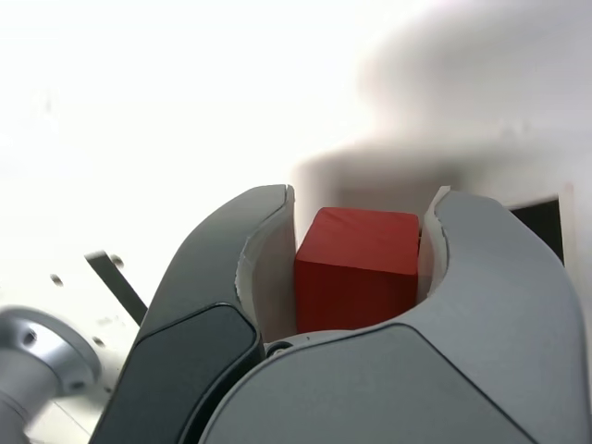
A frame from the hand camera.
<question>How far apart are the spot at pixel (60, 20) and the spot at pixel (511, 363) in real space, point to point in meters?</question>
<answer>0.224</answer>
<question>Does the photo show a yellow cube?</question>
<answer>No</answer>
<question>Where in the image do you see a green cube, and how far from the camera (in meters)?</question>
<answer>No green cube in this image</answer>
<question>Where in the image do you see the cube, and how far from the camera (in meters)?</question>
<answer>(358, 268), 0.112 m</answer>
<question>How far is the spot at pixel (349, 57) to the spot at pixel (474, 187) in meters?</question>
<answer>0.088</answer>
